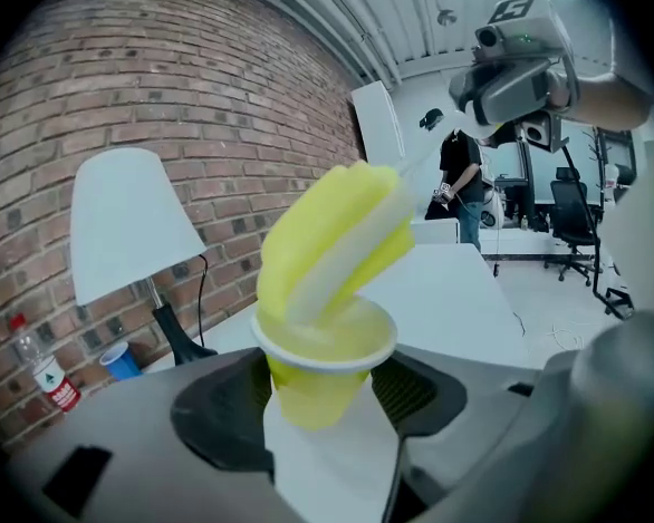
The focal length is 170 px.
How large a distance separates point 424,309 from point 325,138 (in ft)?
3.154

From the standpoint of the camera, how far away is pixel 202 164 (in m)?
0.346

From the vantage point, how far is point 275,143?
54.8 cm

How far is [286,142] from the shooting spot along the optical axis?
0.594 meters

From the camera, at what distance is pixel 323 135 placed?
81.3 centimetres

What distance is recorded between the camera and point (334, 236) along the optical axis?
0.062 meters

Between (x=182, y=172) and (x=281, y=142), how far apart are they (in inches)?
16.14

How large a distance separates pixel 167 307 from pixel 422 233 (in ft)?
4.650

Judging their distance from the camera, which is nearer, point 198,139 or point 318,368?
point 318,368

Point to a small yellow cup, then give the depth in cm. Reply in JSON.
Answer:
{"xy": [319, 365], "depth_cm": 5.4}

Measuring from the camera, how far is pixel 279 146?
0.567 metres

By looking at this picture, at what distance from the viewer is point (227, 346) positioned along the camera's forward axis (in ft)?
0.969

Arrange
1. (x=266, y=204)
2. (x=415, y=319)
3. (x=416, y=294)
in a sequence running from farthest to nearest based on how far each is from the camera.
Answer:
(x=266, y=204) → (x=416, y=294) → (x=415, y=319)

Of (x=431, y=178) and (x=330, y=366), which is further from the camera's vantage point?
(x=431, y=178)

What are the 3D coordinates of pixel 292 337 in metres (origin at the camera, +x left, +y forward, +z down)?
(0.013, 0.063, 0.030)

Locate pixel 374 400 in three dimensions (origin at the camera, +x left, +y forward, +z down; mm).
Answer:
(-59, 165, 167)

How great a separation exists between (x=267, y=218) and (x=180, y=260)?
1.326 ft

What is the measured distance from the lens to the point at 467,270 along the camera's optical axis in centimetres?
40.9
